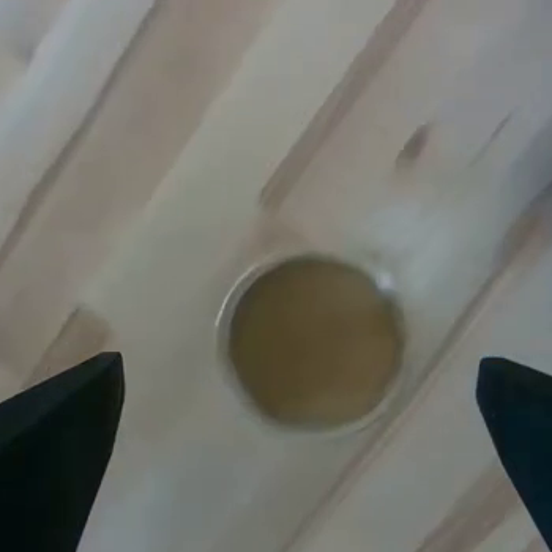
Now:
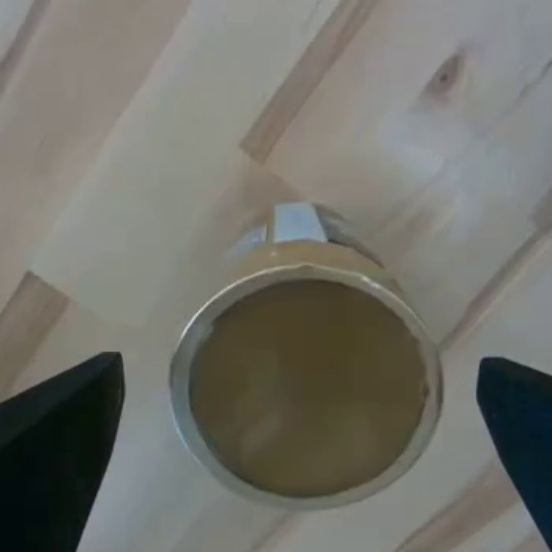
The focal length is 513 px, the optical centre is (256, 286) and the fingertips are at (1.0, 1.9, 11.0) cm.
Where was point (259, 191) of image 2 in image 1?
[271, 237]
